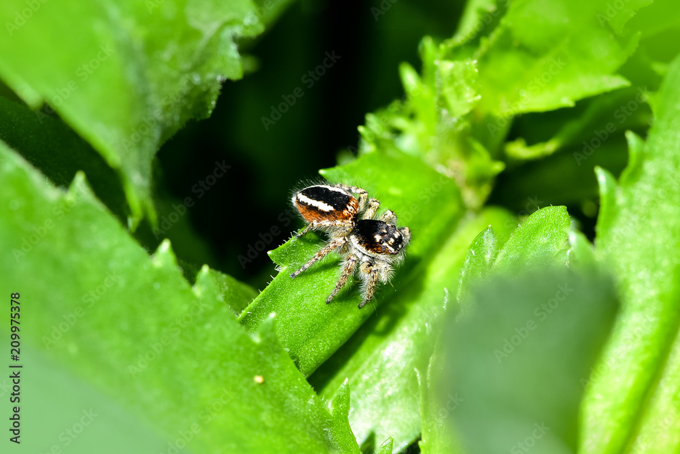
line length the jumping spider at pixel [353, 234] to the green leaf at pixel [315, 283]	0.8 cm
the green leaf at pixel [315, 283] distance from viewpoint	5.1 cm
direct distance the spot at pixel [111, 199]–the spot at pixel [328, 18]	2.2 cm
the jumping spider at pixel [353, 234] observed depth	5.8 cm
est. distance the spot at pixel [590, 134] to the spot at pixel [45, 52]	3.5 cm
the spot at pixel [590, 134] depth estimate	5.7 cm
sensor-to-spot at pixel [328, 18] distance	6.3 cm
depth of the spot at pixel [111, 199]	5.1 cm
